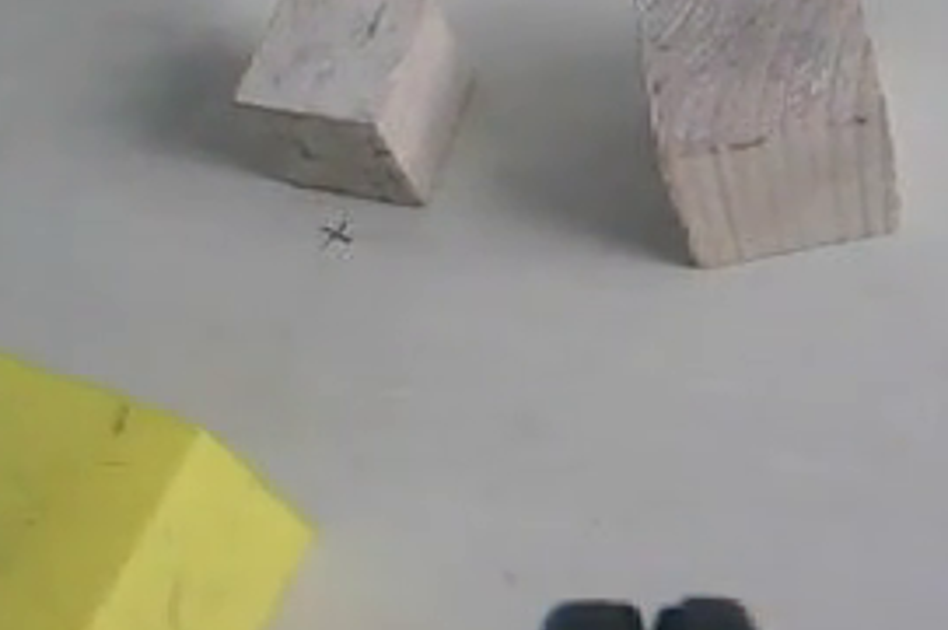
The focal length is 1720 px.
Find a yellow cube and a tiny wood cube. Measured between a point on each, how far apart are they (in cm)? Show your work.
Yellow cube: pixel (68, 544), depth ≈ 33.8 cm
Tiny wood cube: pixel (358, 82), depth ≈ 40.2 cm
Gap in the image plane ≈ 10.7 cm
Depth gap = 40.2 - 33.8 = 6.4 cm
Total distance = √(gap in the image plane² + depth gap²) = √(10.7² + 6.4²) = 12.5 cm
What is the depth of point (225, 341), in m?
0.427
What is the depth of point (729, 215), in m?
0.387
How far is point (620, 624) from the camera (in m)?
0.113
